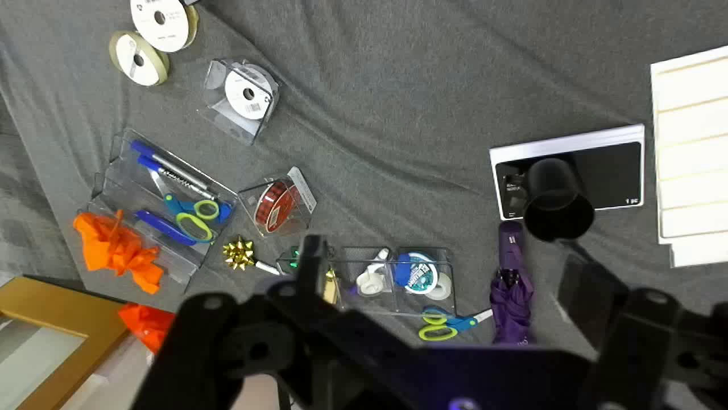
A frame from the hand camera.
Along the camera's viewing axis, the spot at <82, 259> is 107.5 cm out.
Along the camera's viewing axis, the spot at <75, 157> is 87.9 cm out.
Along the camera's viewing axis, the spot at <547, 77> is 56.6 cm out.
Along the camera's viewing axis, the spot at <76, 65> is 75.3 cm out.
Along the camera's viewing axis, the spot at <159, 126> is 78.0 cm out.
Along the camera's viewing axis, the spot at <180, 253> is 87.6 cm out.
